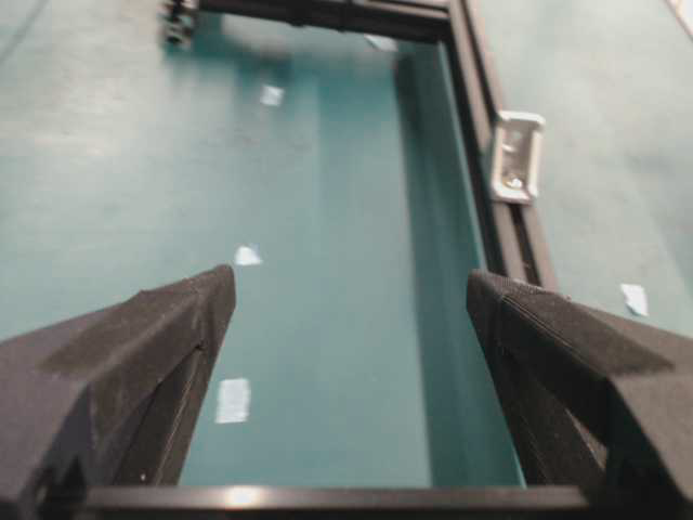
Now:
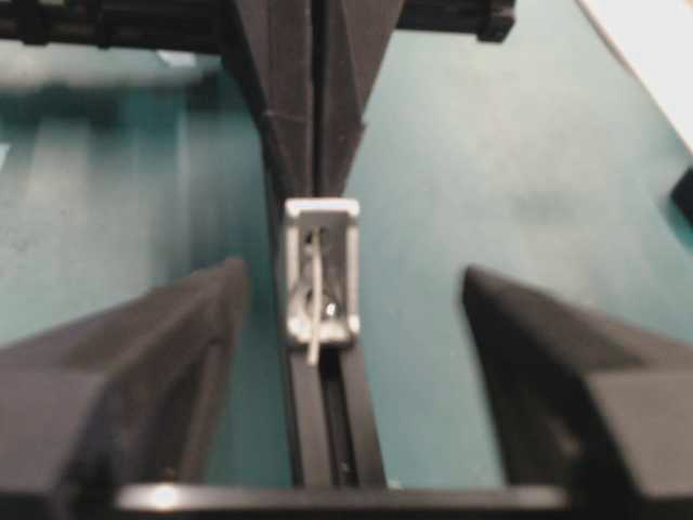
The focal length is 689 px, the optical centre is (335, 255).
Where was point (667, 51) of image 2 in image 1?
out of view
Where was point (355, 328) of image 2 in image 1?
[534, 194]
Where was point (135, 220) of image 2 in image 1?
[368, 141]
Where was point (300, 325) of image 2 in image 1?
[500, 187]
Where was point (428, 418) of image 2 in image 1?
[566, 273]
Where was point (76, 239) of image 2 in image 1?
[332, 148]
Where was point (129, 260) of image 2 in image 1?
[367, 163]
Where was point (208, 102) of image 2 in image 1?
[408, 74]
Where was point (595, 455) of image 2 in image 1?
on the gripper
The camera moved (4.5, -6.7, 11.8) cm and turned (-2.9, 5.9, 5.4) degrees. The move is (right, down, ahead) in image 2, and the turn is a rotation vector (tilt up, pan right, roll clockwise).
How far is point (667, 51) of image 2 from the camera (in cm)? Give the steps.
Match in image 1: out of view, so can't triangulate
Estimated depth ~ 39.6 cm
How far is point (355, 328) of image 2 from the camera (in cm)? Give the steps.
Match in image 1: (534, 194)
Lens distortion: small
With the camera's turn undone = (534, 194) rotated by (2.9, -5.9, -5.4) degrees = (452, 146)
Shift in y = 146 - 328 = -182 px
Pixels from centre = 146 - 255 = -109 px
Depth = (focal length * move down - pixels from centre * move ahead) / shift = (689 * (-6.7) - (-109) * 11.8) / (-182) = (-4616.3 - (-1286.2)) / (-182) = -3330.1 / (-182) = 18.3 cm
